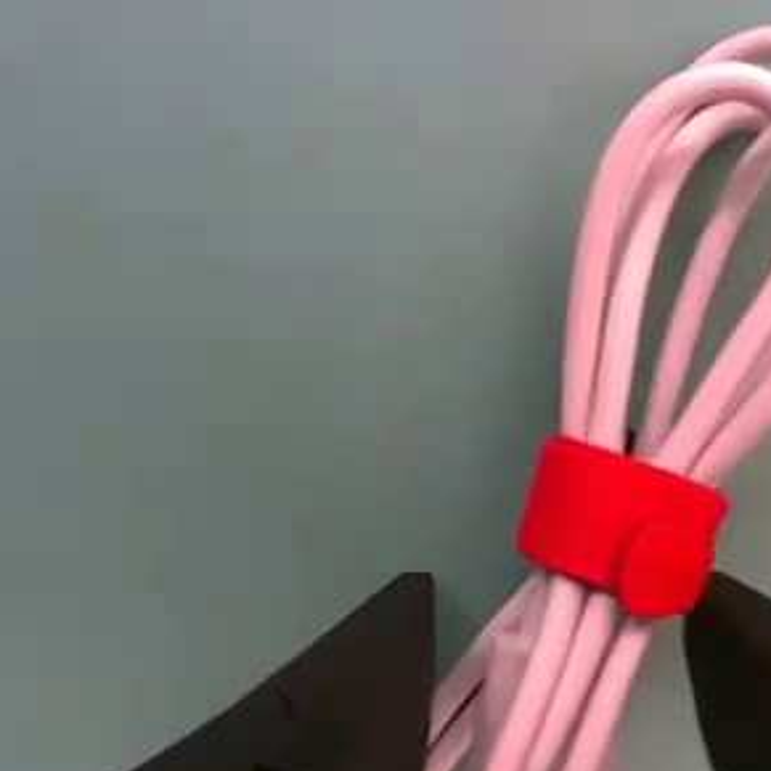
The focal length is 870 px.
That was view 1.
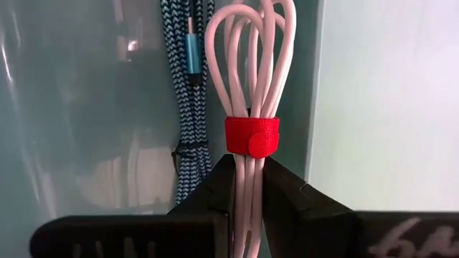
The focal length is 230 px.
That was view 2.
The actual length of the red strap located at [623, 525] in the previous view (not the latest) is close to 2.0cm.
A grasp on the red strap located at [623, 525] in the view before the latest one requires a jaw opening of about 1.3cm.
